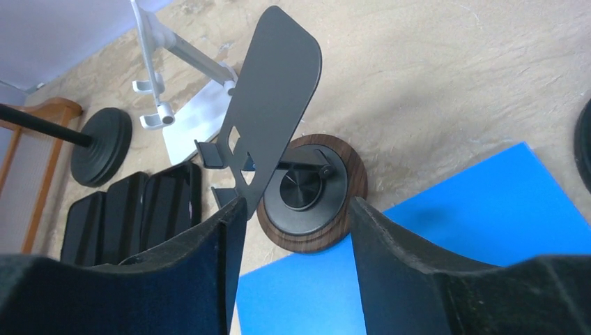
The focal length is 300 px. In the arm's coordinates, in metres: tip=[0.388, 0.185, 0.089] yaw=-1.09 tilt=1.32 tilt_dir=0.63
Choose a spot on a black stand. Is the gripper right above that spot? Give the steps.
Black stand: pixel (103, 139)
Going straight down, the gripper lands at: (352, 229)
Offset right in the picture ~ -0.312 m
Offset up in the picture ~ 0.139 m
Picture right, in the arm's axes = (cos(yaw), sin(yaw)) = (cos(-1.09), sin(-1.09)) = (0.462, -0.887)
Picture up, in the arm's axes = (-sin(yaw), cos(yaw)) = (0.887, 0.462)
Move = offset right * picture right + offset up * picture up = -0.312 * (0.462, -0.887) + 0.139 * (0.887, 0.462) = (-0.021, 0.341) m
Goal = tip + move = (0.388, 0.185) + (-0.021, 0.341) = (0.367, 0.526) m
Distance to move = sqrt((-0.021)**2 + 0.341**2) = 0.342 m
Lined up (within 0.02 m)? 0.342 >= 0.02, so no
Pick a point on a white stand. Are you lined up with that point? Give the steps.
White stand: pixel (189, 125)
Going straight down, the gripper lands at: (352, 229)
Offset right in the picture ~ -0.171 m
Offset up in the picture ~ 0.125 m
Picture right, in the arm's axes = (cos(yaw), sin(yaw)) = (cos(-1.09), sin(-1.09)) = (0.462, -0.887)
Picture up, in the arm's axes = (-sin(yaw), cos(yaw)) = (0.887, 0.462)
Move = offset right * picture right + offset up * picture up = -0.171 * (0.462, -0.887) + 0.125 * (0.887, 0.462) = (0.032, 0.209) m
Goal = tip + move = (0.388, 0.185) + (0.032, 0.209) = (0.420, 0.394) m
Distance to move = sqrt(0.032**2 + 0.209**2) = 0.211 m
Lined up (within 0.02 m)? 0.211 >= 0.02, so no
